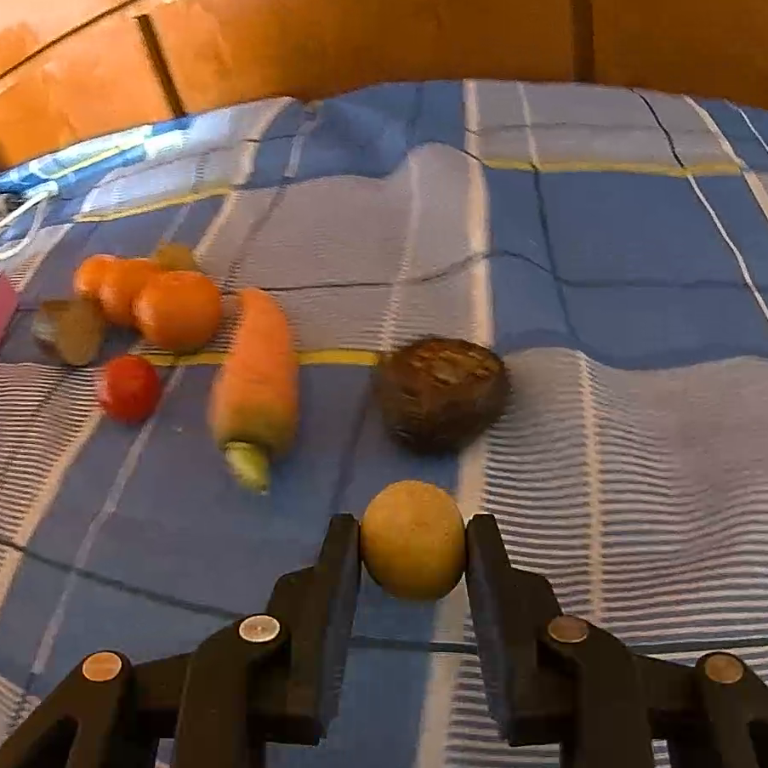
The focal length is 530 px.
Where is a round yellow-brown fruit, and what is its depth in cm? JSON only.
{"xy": [413, 541], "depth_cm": 11.0}
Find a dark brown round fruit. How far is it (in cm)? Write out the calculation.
Location: (440, 393)
Opposite edges: (378, 406), (508, 380)
Size in the image = sqrt((508 - 378)^2 + (406 - 380)^2) = 133 px
Physical size: about 4.3 cm
Depth = focal length * physical size / size in the image = 530 * 4.3 / 133 = 17.1 cm
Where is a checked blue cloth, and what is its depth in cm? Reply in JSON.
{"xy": [719, 441], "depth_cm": 15.2}
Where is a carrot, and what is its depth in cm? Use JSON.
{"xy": [257, 382], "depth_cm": 17.0}
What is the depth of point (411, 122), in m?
0.317
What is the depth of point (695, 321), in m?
0.191
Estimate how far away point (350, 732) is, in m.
0.113
